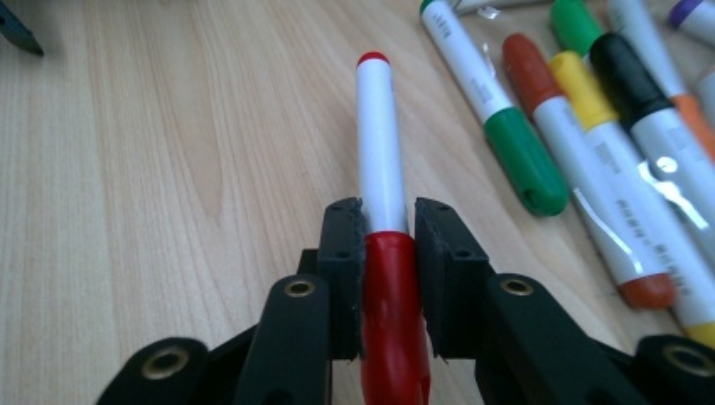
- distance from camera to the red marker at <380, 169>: 11 centimeters
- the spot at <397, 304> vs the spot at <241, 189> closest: the spot at <397, 304>
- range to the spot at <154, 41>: 19 centimeters
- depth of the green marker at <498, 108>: 16 centimeters
